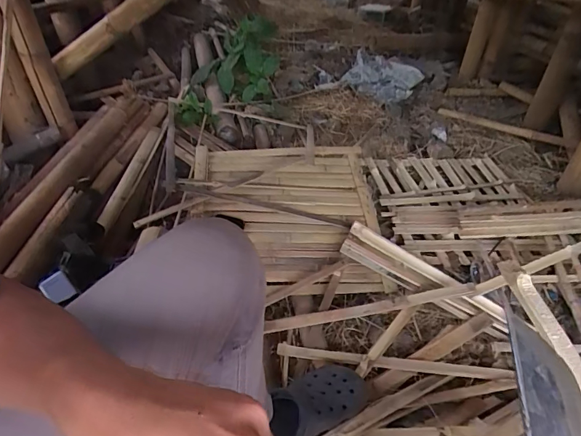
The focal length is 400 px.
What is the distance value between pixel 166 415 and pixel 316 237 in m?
0.819

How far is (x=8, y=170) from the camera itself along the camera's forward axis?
1036 mm

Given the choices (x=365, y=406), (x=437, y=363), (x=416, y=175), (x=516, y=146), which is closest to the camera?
(x=365, y=406)

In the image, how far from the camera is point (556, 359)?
0.223 m

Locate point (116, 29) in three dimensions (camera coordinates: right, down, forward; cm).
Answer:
(-42.4, -45.6, 96.4)

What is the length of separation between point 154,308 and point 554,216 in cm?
113.7

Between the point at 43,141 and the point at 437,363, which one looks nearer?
the point at 437,363

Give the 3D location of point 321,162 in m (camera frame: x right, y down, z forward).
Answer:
(0.093, -0.165, 1.185)

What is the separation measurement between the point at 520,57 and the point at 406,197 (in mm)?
1372

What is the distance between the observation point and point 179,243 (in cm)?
39.3

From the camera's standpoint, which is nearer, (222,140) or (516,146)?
(222,140)

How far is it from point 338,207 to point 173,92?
75.5 cm

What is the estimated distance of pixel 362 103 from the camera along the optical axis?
66.10 inches

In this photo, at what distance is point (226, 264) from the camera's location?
1.271ft

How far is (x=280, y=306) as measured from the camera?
3.132 feet

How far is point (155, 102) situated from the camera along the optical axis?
1.209 metres

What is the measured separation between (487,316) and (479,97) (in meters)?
1.464

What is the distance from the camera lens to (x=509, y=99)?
6.300 ft

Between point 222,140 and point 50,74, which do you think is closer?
point 50,74

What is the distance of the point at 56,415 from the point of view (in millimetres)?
233

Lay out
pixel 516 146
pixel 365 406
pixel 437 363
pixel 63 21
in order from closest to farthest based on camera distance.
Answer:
1. pixel 365 406
2. pixel 437 363
3. pixel 63 21
4. pixel 516 146

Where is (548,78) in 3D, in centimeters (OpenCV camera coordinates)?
(109.5, -59.1, 166.9)

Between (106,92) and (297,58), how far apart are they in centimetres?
102.7
